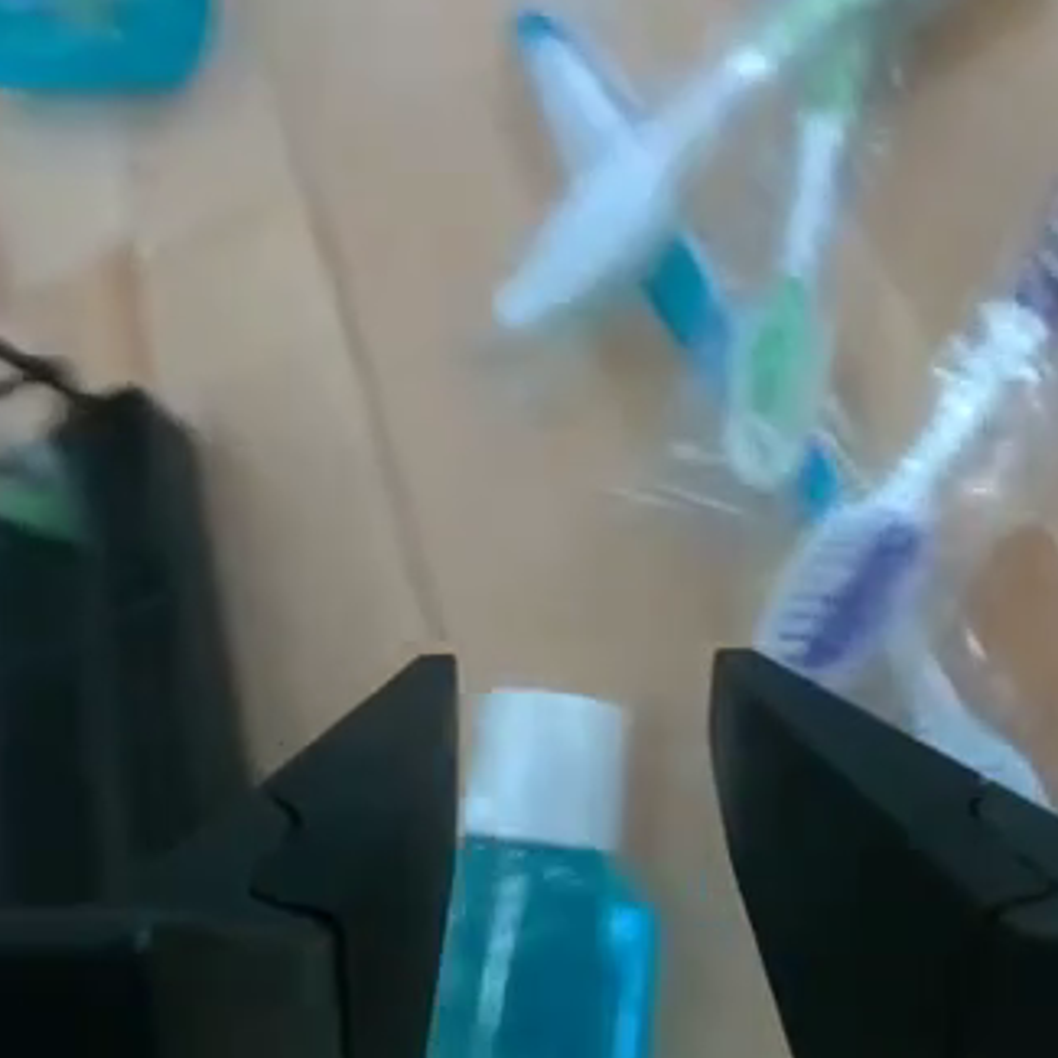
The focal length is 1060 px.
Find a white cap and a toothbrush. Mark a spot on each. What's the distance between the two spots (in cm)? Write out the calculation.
White cap: pixel (551, 737), depth ≈ 13.9 cm
Toothbrush: pixel (857, 568), depth ≈ 14.2 cm
Gap across the image ≈ 4.7 cm
Depth gap = 14.2 − 13.9 = 0.3 cm
Distance = √(gap across the image² + depth gap²) = √(4.7² + 0.3²) = 4.7 cm
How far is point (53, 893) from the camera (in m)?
0.163
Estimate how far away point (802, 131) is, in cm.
16.8
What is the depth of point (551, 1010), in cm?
12.9
